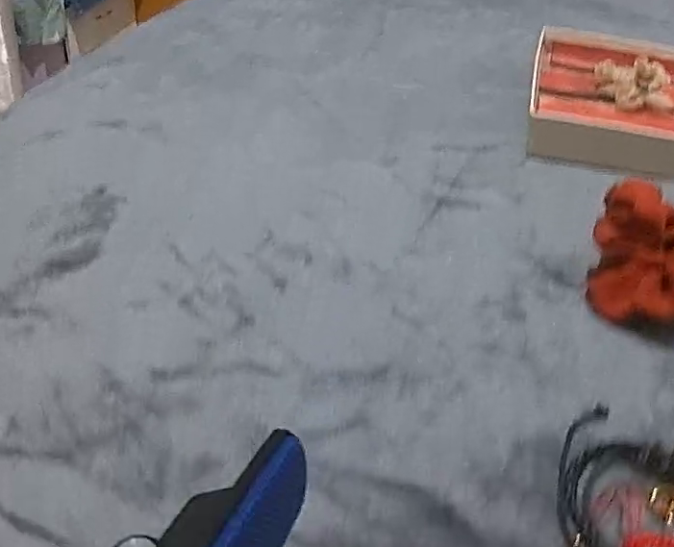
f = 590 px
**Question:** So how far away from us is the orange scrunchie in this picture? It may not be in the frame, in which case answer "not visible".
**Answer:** 23.3cm

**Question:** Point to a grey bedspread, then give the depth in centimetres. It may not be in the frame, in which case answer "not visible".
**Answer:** 212,262, 31.5cm

